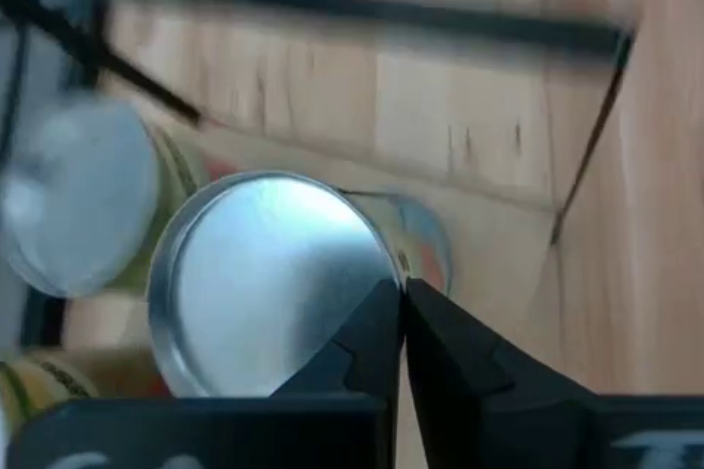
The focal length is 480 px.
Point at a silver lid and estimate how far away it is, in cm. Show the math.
Pixel: (270, 263)
Opposite edges: (157, 361), (343, 197)
Span in pixels = √((343 - 157)² + (361 - 197)²) = 248 px
True span ≈ 6.4 cm
Depth = focal length · true span / span in pixels = 480 · 6.4 / 248 = 12.4 cm
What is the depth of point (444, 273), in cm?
20.9
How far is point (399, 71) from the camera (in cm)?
28.7
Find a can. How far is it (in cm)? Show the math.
Pixel: (101, 176)
Opposite edges: (34, 286), (143, 123)
Span in pixels = √((143 - 34)² + (286 - 123)²) = 196 px
True span ≈ 6.5 cm
Depth = focal length · true span / span in pixels = 480 · 6.5 / 196 = 15.9 cm
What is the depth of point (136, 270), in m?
0.16
